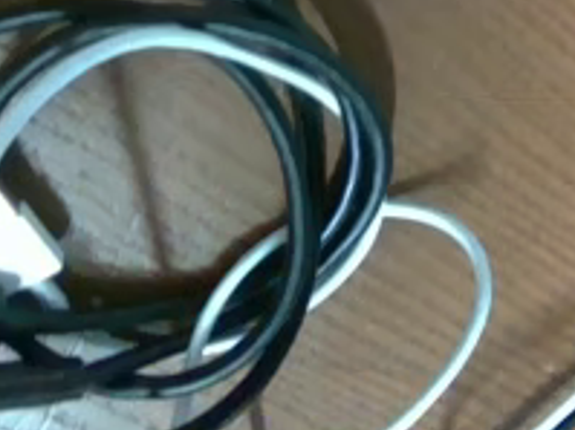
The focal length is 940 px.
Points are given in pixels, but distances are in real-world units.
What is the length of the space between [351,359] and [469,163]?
0.05 meters

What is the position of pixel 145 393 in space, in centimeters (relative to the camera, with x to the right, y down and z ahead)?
(-2.7, 3.4, 18.6)

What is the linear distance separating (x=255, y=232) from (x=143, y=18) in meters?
0.05

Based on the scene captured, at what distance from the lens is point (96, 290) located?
186mm

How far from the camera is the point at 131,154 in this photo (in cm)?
17.5

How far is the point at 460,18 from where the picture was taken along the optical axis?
0.18m

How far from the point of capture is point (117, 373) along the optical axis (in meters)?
0.18

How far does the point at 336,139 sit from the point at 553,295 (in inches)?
2.60

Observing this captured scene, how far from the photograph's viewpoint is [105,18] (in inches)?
6.27

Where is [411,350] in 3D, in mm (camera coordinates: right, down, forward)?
(28, 29, 208)

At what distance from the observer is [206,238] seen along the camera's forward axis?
0.609ft

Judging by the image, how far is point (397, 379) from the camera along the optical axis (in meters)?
0.21

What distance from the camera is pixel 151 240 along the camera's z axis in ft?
0.60

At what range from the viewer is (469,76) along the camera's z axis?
18.2 cm

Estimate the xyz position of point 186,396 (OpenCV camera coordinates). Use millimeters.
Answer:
(-21, 37, 199)

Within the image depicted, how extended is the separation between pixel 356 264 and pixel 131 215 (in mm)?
45
